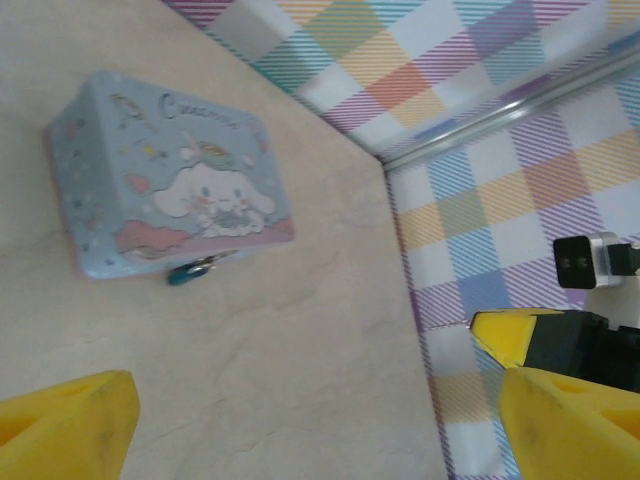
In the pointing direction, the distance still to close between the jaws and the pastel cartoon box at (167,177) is 19.5 cm.
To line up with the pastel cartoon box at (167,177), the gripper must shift left.
